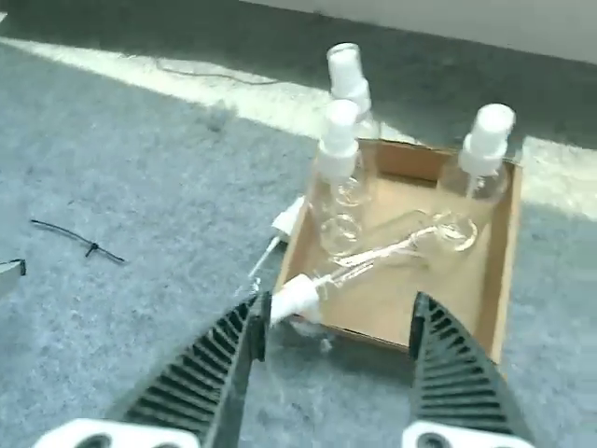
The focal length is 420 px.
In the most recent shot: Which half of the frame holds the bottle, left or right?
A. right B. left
A

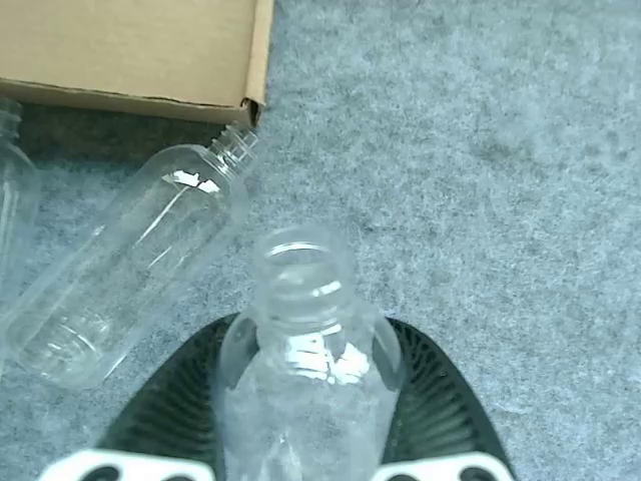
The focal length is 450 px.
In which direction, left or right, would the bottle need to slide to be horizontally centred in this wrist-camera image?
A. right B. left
A

